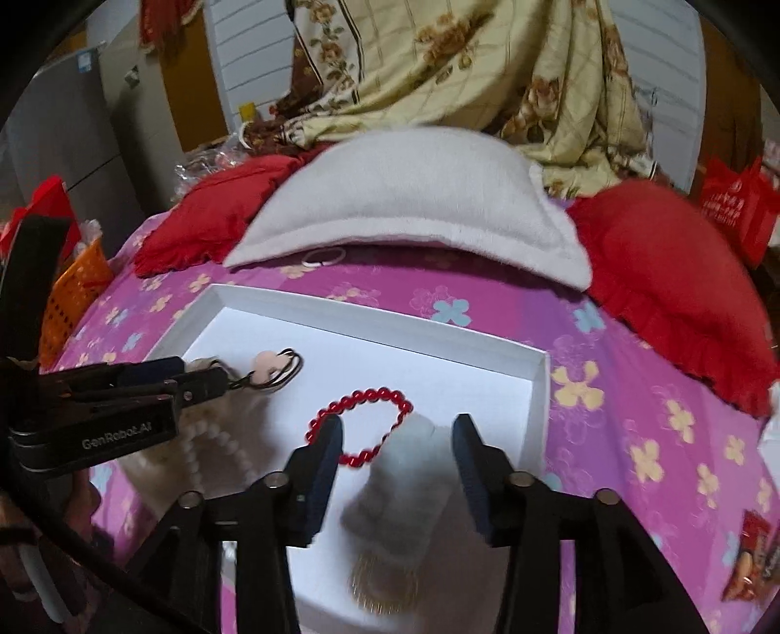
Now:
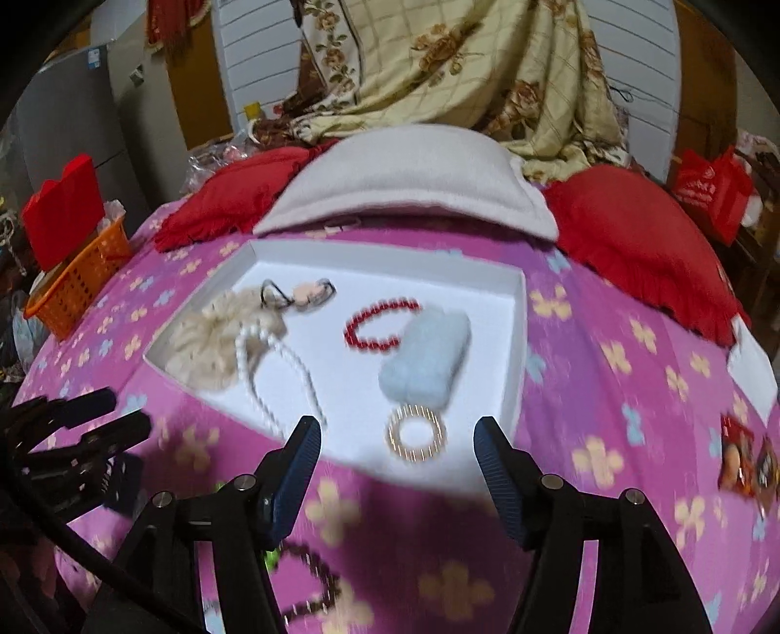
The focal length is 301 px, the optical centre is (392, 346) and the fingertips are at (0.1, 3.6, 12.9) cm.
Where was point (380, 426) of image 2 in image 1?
[342, 575]
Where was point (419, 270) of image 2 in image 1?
[409, 338]
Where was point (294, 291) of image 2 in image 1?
[253, 364]
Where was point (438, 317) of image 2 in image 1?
[423, 434]
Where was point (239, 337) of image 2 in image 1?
[188, 437]
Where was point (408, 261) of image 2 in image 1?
[396, 325]
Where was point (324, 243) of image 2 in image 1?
[293, 294]
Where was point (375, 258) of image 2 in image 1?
[353, 320]
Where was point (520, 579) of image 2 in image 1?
out of view
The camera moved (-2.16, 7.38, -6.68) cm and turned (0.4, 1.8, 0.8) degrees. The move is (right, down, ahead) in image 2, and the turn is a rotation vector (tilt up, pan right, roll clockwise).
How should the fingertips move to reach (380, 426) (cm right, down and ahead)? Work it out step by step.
Same point in image 1: (342, 575)
Lens distortion: too large to triangulate
Estimated depth ≈ 20.7 cm
Right of the camera = (x - centre x) * depth / focal length = (380 - 392) * 20.7 / 301 = -0.8 cm
Down from the camera = (y - centre y) * depth / focal length = (426 - 346) * 20.7 / 301 = 5.5 cm
From the fingertips = (right, down, depth) - fingertips = (-0.8, 5.5, 20.7) - (0.1, 3.6, 12.9) = (-0.9, 1.9, 7.8) cm
Between the fingers? no
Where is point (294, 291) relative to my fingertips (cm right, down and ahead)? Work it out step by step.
Same point in image 1: (253, 364)
Lens distortion: small
With the camera's turn undone = (253, 364) rotated by (-0.4, -1.8, -0.8) degrees = (242, 368)
Disparity in y = 368 - 291 = 77 px
Pixels from centre = 368 - 346 = 22 px
Depth = (focal length * move down - pixels from centre * move ahead) / disparity = (301 * 7.38 - 22 * (-6.68)) / 77 = (2221.38 - (-146.96)) / 77 = 2368.34 / 77 = 30.8 cm
Right of the camera ≈ -10.6 cm
Down from the camera ≈ -5.9 cm
From the fingertips = (right, down, depth) - fingertips = (-10.6, -5.9, 30.8) - (0.1, 3.6, 12.9) = (-10.7, -9.5, 17.9) cm
Between the fingers? no
